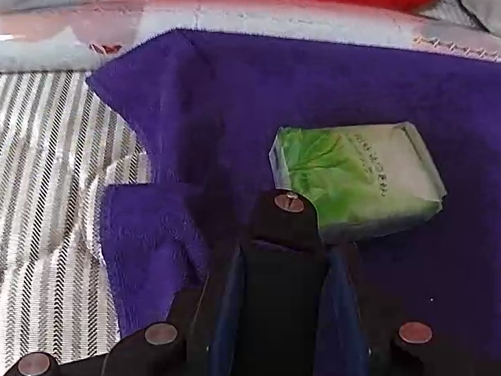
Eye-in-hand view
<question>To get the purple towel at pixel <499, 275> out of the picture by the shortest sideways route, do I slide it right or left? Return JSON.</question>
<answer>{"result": "right"}</answer>
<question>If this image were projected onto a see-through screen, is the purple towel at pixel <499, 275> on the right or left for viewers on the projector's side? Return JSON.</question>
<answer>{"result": "right"}</answer>
